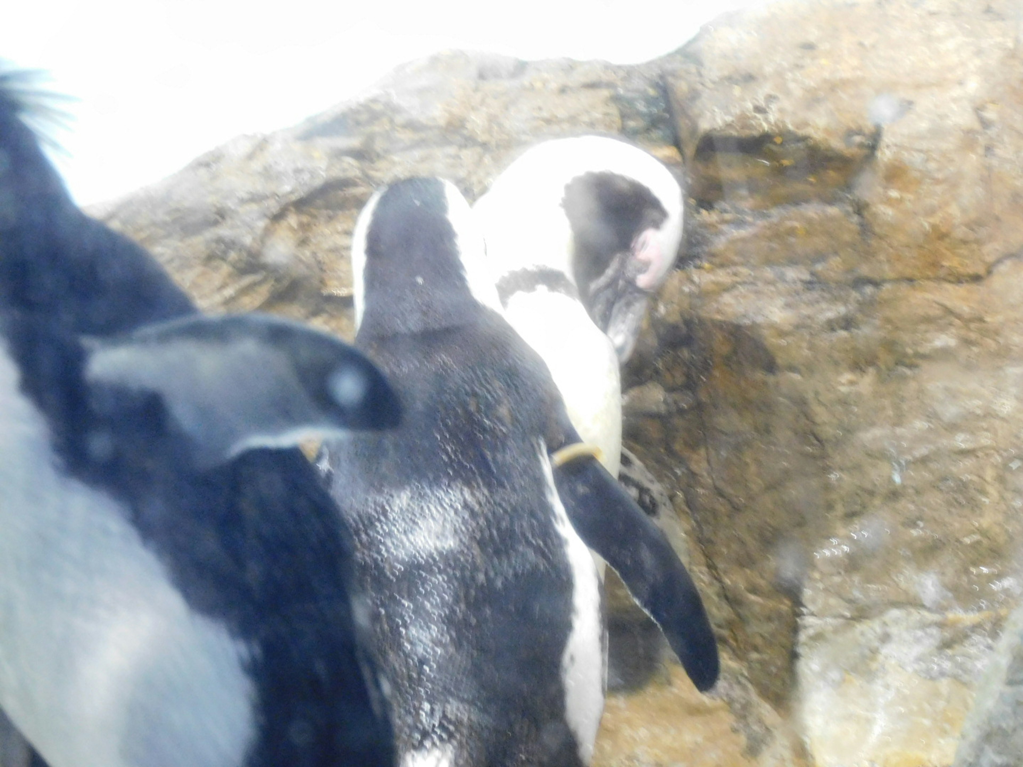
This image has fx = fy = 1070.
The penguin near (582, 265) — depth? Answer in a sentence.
As far as I can tell, the penguin near (582, 265) is 71.7 centimeters from the camera.
